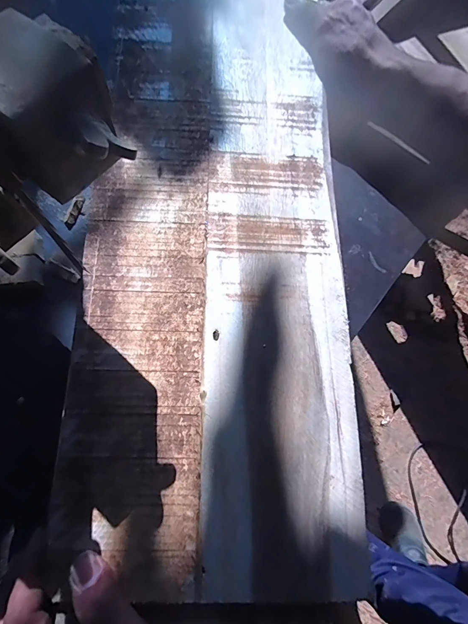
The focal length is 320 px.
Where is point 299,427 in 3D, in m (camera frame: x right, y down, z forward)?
(0.043, 0.078, 0.210)

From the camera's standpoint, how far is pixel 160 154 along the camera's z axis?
268 mm

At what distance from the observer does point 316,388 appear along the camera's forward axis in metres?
0.220

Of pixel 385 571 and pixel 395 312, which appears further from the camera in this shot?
pixel 395 312

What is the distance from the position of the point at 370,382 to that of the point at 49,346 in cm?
113.9

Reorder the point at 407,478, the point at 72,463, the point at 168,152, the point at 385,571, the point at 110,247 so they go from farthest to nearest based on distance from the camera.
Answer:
1. the point at 407,478
2. the point at 385,571
3. the point at 168,152
4. the point at 110,247
5. the point at 72,463

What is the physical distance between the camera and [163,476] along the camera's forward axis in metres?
0.191

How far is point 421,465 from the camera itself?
1081 mm

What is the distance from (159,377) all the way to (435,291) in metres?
1.362

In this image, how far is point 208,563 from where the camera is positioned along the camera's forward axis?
179 mm

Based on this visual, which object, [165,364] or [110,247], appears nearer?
[165,364]

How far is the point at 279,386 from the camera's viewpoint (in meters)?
0.217

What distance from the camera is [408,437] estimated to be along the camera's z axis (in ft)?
3.637

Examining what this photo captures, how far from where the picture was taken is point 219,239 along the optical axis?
0.809 feet

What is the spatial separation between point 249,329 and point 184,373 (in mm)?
55

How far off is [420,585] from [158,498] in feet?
2.143

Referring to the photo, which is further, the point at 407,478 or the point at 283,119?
the point at 407,478

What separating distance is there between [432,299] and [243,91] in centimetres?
124.4

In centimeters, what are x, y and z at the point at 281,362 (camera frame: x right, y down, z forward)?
(3.2, 3.7, 22.2)

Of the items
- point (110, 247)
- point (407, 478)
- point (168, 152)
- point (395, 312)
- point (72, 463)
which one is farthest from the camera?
point (395, 312)

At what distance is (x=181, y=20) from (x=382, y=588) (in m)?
0.913

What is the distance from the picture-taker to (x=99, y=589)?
158 mm

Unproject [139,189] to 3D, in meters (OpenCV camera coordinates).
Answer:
(-0.077, -0.097, 0.255)
